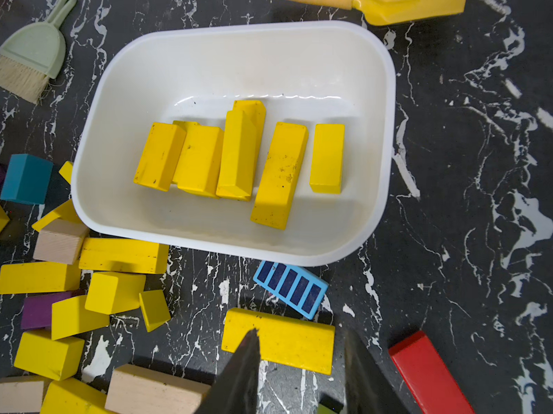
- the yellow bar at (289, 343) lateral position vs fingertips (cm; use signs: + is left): 1.1
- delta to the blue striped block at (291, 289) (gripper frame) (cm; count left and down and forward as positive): [1.0, 5.1, 7.9]
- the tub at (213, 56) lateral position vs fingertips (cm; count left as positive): 8.1
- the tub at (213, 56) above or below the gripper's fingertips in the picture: above
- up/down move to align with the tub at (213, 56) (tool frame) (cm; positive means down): -10.9
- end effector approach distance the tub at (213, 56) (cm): 17.9
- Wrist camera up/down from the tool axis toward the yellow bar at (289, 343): down
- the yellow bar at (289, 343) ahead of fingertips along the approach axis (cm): 5.6
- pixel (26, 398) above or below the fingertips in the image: below
